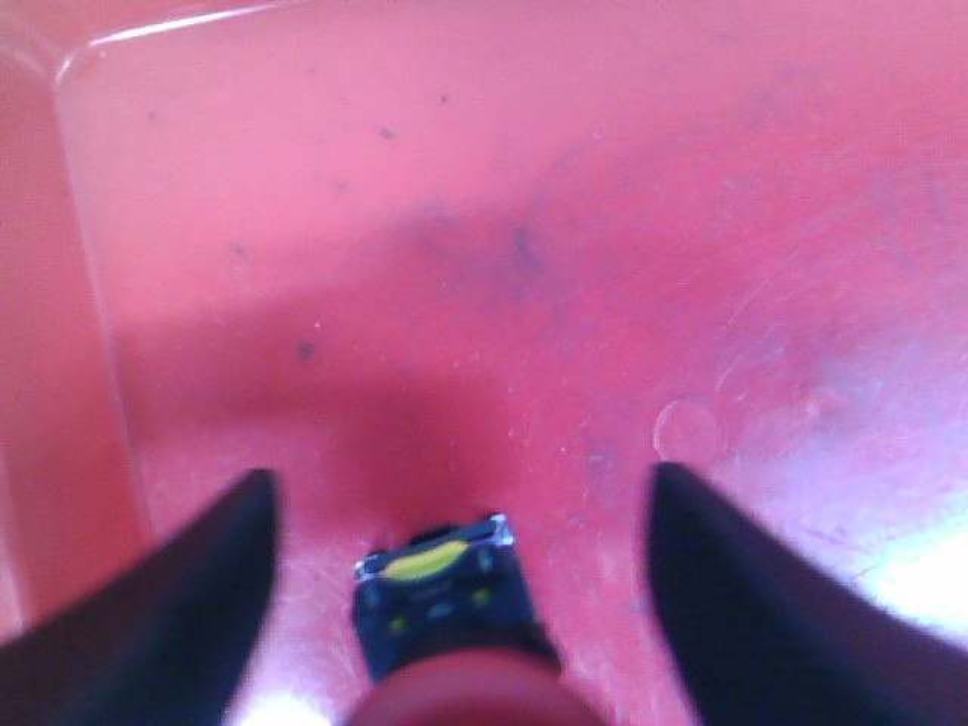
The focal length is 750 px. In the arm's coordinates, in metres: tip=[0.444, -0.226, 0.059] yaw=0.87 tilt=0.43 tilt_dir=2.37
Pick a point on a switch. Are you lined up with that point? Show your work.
Switch: pixel (448, 598)
Spot straight below the gripper: (458, 475)
Offset right in the image ≈ -0.003 m
Offset up in the image ≈ -0.023 m
Image right, in the arm's axes = (cos(yaw), sin(yaw)) = (cos(0.87), sin(0.87)) = (0.645, 0.764)
Image up, in the arm's axes = (-sin(yaw), cos(yaw)) = (-0.764, 0.645)
Move = offset right · image right + offset up · image up = -0.003 · (0.645, 0.764) + (-0.023) · (-0.764, 0.645) = (0.016, -0.017) m
Target = tip + move = (0.444, -0.226) + (0.016, -0.017) = (0.460, -0.243) m
Distance to move = √(0.016² + (-0.017)²) = 0.023 m
Lined up (within 0.02 m)? 0.023 ≥ 0.02, so no
